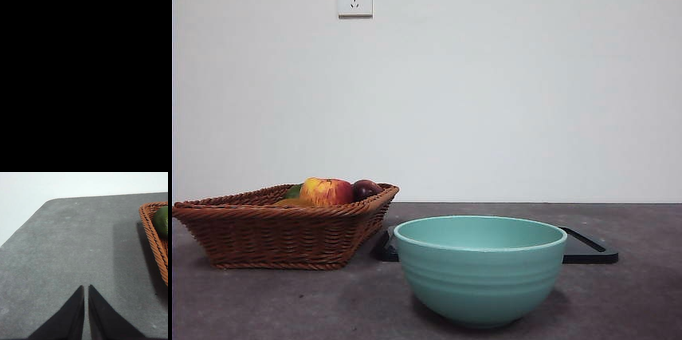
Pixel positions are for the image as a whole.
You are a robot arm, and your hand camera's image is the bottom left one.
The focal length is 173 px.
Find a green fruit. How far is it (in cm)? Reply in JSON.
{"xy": [167, 220], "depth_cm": 34.1}
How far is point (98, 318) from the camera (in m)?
0.081
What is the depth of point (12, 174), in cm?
71.5
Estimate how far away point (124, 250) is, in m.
0.366
